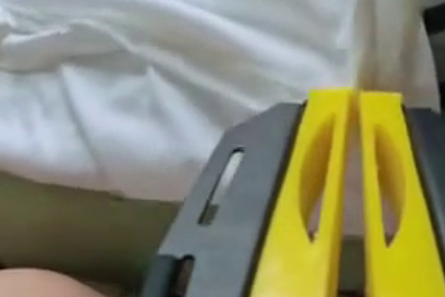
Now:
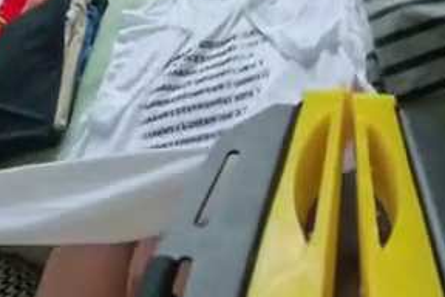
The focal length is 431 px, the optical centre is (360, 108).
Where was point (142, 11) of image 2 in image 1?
out of view
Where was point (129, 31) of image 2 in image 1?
out of view
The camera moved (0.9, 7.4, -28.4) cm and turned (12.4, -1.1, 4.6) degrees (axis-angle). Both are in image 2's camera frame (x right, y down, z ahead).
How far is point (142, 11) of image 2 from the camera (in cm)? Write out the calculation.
Match in image 1: out of view, so can't triangulate
Depth ≈ 78.6 cm
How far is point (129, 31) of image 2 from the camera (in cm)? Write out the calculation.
Match in image 1: out of view, so can't triangulate
Depth ≈ 75.1 cm
